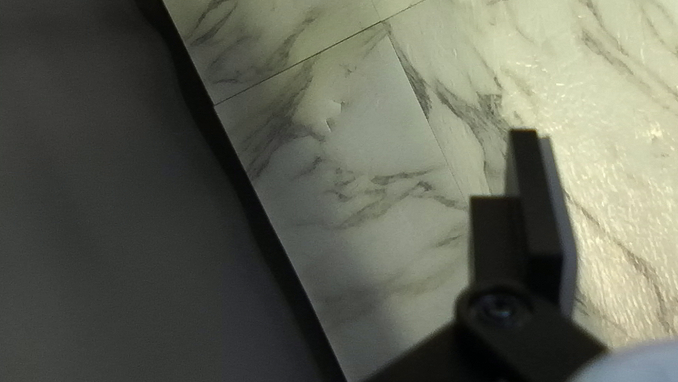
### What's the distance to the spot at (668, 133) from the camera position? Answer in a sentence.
It's 50.8 cm away.

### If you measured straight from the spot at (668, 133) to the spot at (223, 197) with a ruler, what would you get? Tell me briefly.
Approximately 33.9 cm.

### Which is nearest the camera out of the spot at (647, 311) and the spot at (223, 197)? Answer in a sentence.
The spot at (647, 311) sits closer.

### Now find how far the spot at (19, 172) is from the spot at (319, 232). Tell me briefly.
About 22.2 cm.

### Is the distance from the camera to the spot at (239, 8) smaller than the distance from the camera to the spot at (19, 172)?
No.

